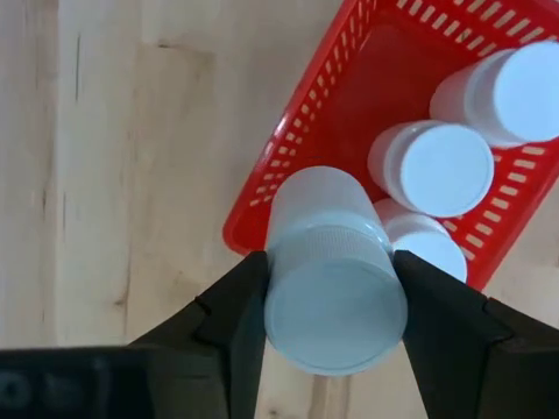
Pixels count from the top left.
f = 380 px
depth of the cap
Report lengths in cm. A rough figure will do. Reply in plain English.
From the lens, the cap is about 9 cm away.
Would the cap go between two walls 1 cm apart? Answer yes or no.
no
